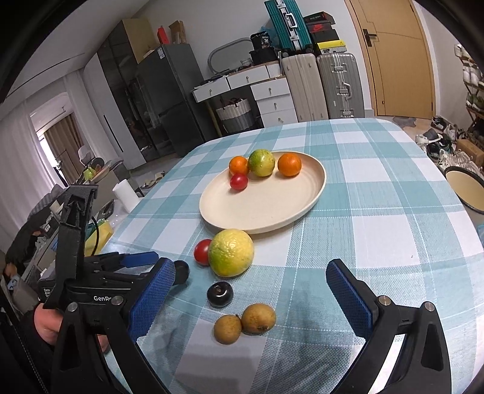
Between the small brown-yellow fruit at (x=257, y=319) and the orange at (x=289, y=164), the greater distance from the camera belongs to the orange.
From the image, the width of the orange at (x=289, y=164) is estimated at 41 mm.
